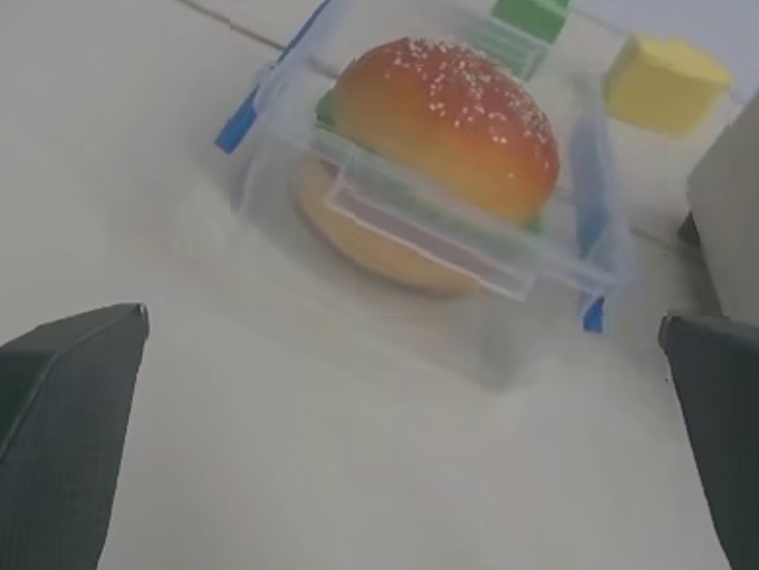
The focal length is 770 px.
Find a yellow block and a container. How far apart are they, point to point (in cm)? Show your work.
Yellow block: at (666, 81), depth ≈ 49.3 cm
Container: at (434, 190), depth ≈ 26.3 cm
Difference across the image ≈ 20.0 cm
Depth difference = 49.3 − 26.3 = 23.0 cm
Straight-line distance = √(difference across the image² + depth difference²) = √(20.0² + 23.0²) = 30.5 cm
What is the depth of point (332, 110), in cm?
29.1
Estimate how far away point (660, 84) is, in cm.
49.5
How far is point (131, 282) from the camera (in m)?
0.239
